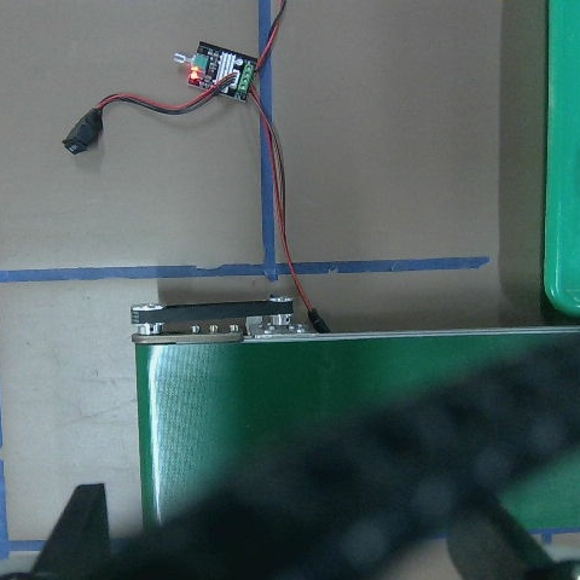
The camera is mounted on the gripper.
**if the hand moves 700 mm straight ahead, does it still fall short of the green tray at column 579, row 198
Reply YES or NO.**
NO

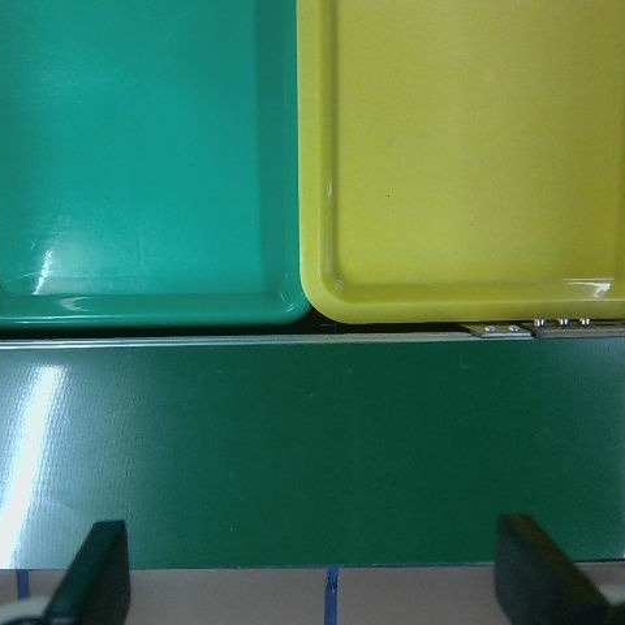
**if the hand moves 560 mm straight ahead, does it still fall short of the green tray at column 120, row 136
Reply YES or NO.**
NO

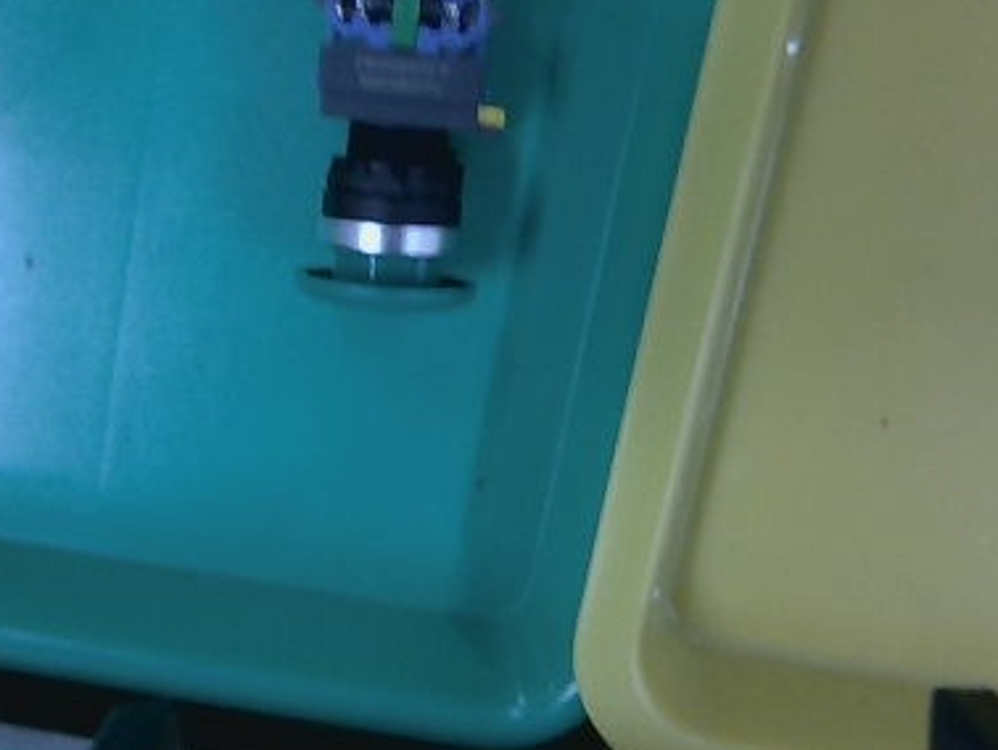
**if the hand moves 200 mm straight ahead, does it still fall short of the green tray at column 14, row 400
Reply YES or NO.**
NO

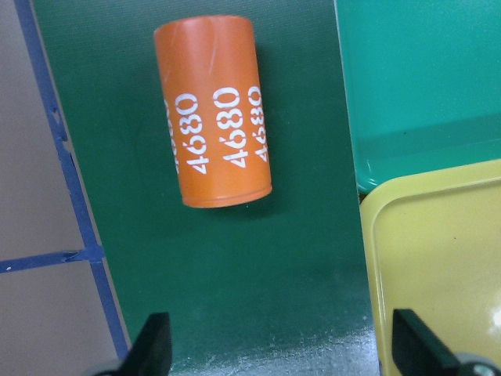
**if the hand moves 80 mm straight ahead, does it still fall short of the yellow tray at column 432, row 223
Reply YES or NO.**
YES

